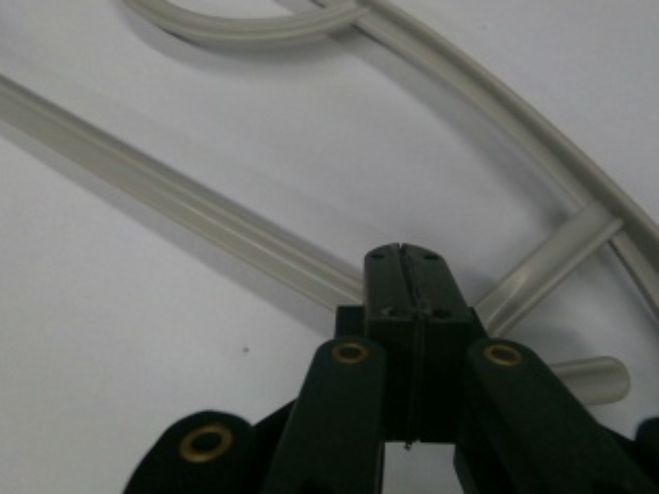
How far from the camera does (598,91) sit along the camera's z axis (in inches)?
5.53

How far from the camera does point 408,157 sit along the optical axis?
14.1 cm

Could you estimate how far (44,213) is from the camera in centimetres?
14.9

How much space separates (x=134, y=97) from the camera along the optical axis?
6.31 inches

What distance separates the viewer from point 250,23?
16.2 centimetres

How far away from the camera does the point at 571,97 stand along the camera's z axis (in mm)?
141

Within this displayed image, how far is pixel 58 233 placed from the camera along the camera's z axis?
146 millimetres

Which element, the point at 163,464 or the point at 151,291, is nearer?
the point at 163,464

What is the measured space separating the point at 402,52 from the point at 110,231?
0.112m

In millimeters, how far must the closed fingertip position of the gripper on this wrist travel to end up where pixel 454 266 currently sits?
26

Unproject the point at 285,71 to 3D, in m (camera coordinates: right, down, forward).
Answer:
(-0.015, -0.061, 0.157)

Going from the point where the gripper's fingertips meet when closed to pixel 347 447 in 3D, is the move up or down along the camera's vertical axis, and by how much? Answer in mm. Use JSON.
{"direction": "down", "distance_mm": 16}

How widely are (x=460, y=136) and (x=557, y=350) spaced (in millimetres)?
73

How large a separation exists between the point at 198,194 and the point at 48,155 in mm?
57

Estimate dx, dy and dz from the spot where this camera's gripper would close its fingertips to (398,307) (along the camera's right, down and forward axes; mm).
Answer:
(-3, 4, -34)

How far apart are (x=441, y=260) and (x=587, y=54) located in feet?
0.348

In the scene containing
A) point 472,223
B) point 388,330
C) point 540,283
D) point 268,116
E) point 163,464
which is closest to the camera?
point 163,464

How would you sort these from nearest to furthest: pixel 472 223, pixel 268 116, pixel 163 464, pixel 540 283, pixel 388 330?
pixel 163 464 → pixel 388 330 → pixel 540 283 → pixel 472 223 → pixel 268 116

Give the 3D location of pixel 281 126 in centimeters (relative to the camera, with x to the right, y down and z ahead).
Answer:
(-1.6, -4.0, 15.0)

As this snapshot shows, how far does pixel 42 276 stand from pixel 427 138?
12.7 cm

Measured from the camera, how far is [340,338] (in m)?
0.073

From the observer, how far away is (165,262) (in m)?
0.138

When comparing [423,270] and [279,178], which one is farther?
[279,178]

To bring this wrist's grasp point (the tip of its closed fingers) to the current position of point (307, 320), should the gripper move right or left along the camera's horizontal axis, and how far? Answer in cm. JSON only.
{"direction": "left", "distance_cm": 2.1}

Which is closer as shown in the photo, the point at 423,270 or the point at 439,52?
the point at 423,270

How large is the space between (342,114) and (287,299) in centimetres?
6.4

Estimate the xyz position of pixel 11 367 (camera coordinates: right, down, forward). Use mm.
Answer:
(-91, 35, 133)
